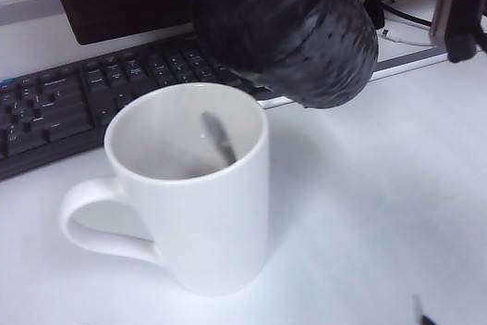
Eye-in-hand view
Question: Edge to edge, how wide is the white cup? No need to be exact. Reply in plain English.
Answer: 10 cm or so.

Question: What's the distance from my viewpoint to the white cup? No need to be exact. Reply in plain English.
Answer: It's roughly 21 cm from the lens.

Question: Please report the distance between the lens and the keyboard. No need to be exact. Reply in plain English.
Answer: 39 cm.

